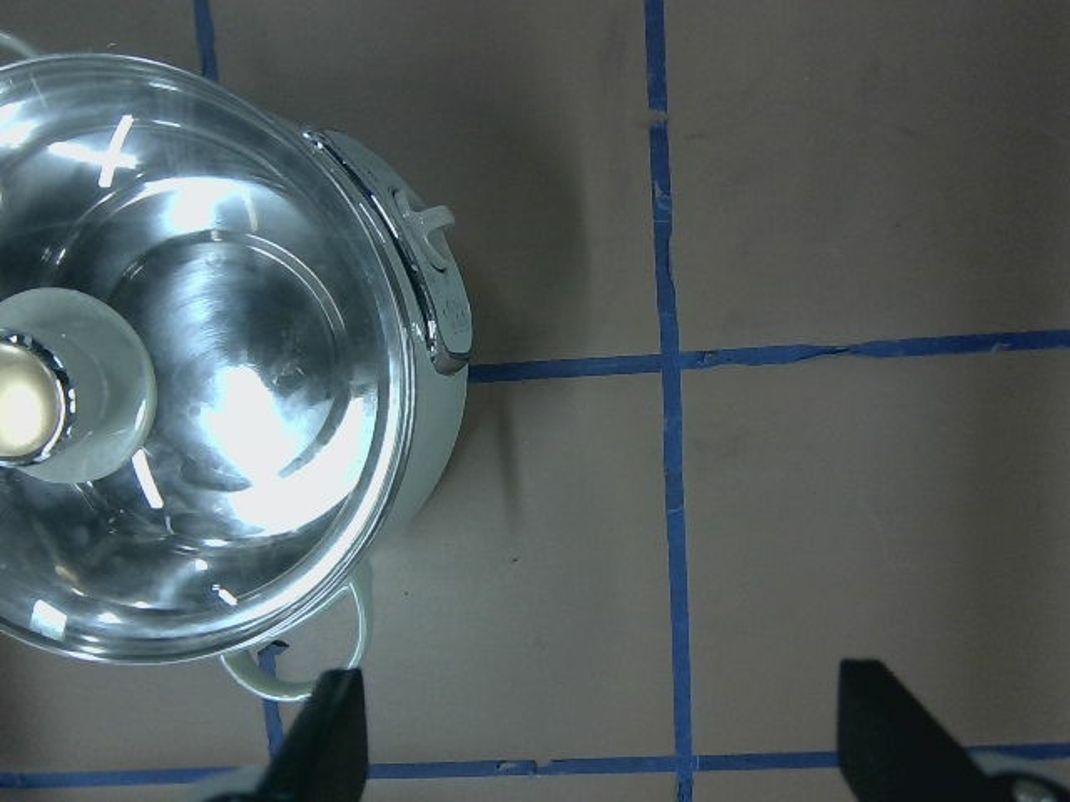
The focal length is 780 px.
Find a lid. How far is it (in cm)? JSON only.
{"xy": [251, 335], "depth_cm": 37.6}
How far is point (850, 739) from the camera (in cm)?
14.0
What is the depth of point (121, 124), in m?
0.312
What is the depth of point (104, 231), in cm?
36.6
